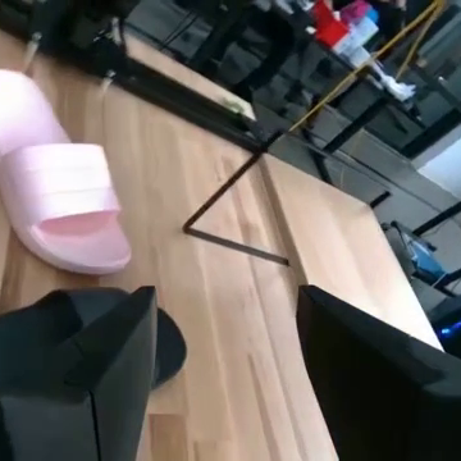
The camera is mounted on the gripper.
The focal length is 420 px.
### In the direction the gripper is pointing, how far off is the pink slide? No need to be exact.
around 27 cm

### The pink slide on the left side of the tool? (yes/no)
yes

